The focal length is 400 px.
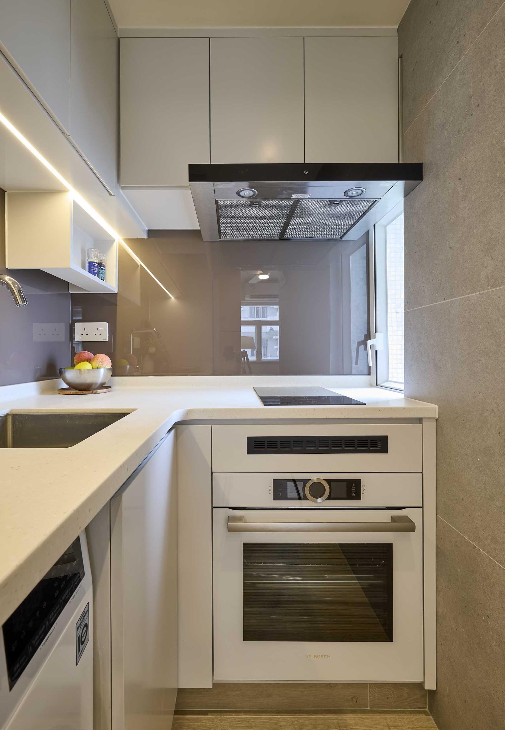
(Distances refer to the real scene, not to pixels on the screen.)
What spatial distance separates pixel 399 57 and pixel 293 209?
68 cm

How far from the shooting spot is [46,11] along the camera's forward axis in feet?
3.18

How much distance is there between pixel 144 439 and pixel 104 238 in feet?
4.68

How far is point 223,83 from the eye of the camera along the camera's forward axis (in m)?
1.50

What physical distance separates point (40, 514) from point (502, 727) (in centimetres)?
119

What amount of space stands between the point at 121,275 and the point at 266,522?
4.49ft

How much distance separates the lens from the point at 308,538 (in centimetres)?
126

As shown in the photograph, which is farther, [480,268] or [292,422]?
[292,422]

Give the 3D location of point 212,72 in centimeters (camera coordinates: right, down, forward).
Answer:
(-15, -109, 150)

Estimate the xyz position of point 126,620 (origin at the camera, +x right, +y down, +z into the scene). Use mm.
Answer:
(-218, 443, 692)

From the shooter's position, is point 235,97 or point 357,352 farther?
point 357,352

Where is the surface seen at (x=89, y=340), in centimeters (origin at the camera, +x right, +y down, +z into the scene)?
(-80, -12, 196)

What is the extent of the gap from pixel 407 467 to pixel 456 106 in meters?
1.08

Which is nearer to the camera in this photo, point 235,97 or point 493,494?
point 493,494

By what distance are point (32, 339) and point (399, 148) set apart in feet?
5.28

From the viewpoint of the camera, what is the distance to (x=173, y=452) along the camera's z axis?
48.1 inches

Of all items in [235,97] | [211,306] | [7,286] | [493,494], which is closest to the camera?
[493,494]

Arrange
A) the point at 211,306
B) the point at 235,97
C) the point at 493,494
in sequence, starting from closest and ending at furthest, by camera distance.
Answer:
the point at 493,494 < the point at 235,97 < the point at 211,306

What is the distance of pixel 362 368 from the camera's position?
1996 mm

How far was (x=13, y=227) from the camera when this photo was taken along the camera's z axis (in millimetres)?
1391

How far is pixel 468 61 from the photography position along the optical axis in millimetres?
1066

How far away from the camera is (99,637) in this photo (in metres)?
0.64

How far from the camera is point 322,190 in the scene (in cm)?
140
